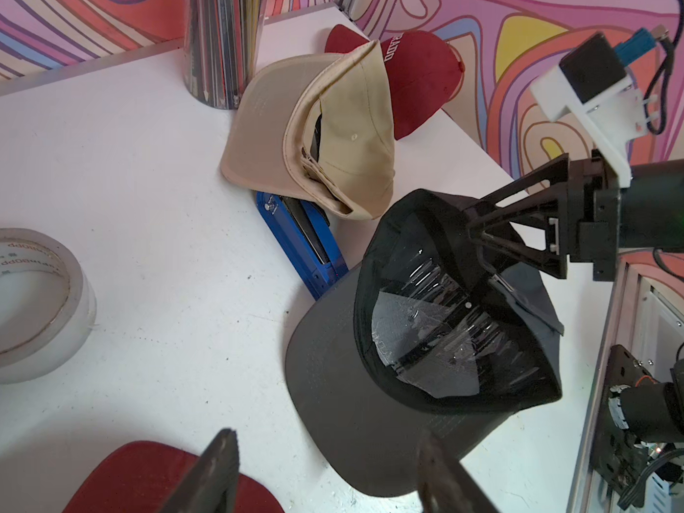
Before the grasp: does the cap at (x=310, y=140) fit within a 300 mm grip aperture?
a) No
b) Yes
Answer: b
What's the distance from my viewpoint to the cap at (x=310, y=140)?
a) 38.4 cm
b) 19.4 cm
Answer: a
